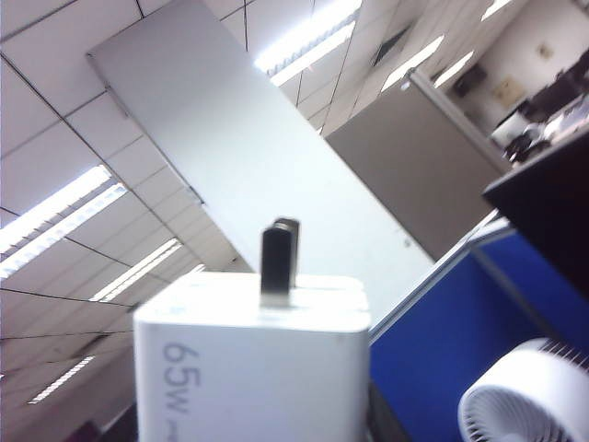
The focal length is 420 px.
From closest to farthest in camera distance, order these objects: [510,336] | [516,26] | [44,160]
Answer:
[510,336] → [44,160] → [516,26]

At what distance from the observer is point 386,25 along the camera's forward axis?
387.6 cm

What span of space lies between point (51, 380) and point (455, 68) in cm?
630.5

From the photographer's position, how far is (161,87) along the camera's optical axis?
2.009 meters

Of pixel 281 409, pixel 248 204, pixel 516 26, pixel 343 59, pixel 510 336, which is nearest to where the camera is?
pixel 281 409

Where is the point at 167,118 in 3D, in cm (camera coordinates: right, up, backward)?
(-62.4, 47.6, -197.3)

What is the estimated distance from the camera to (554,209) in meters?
0.348

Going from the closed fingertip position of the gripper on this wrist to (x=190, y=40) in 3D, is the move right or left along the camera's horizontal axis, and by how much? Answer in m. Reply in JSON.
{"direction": "left", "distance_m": 0.537}

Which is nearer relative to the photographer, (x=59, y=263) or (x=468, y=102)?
(x=59, y=263)

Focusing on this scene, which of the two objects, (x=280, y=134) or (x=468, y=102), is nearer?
(x=280, y=134)

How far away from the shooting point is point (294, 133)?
2013 millimetres

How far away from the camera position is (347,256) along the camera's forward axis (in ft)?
6.147

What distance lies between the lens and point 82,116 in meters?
2.296

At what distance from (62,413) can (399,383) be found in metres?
5.707

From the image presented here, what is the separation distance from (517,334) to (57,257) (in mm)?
3272

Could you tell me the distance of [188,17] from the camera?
2.132 metres

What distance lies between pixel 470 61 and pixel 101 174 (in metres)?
4.897

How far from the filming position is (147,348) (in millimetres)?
79

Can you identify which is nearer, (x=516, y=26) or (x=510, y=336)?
(x=510, y=336)

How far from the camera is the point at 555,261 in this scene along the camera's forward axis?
39.1 centimetres

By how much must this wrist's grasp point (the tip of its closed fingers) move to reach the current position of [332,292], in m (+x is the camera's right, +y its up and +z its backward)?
(0.017, 0.020, -0.003)

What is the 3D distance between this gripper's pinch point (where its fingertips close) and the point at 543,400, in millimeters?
544

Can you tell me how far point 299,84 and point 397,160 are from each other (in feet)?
6.303

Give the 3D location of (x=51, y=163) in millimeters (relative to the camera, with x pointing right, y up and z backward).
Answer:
(-1421, 321, -2404)

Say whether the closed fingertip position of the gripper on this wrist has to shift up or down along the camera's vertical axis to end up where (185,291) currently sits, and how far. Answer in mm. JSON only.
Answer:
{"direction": "up", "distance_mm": 21}

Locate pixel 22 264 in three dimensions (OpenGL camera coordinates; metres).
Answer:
(-1.919, -0.312, -2.910)

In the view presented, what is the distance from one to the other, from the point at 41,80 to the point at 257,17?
1349mm
